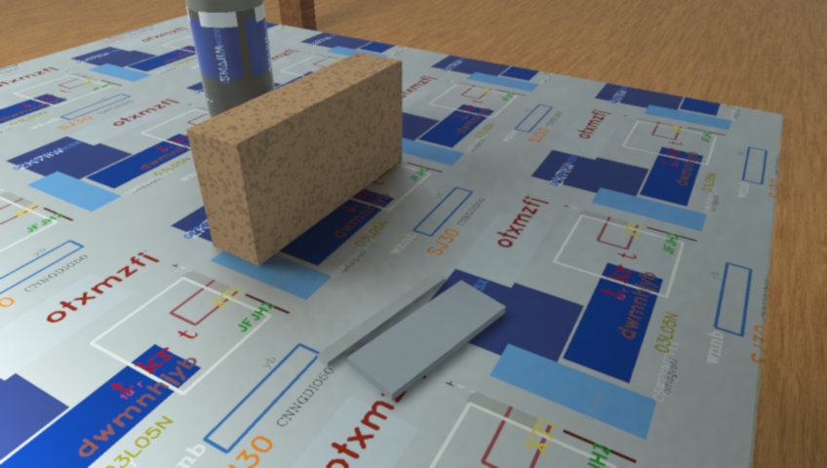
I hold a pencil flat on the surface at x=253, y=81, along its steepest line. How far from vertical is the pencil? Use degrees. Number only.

0

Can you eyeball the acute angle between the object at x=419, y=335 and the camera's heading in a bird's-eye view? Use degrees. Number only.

45

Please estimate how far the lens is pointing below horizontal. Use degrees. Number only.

35

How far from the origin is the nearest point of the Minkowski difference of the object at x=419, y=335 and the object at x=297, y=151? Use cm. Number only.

10

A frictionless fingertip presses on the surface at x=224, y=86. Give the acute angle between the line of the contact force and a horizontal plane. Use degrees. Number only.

0

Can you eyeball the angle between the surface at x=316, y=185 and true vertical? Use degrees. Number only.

0

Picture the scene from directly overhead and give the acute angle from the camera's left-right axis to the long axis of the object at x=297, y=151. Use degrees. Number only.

59

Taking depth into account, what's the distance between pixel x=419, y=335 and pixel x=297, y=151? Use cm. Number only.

14

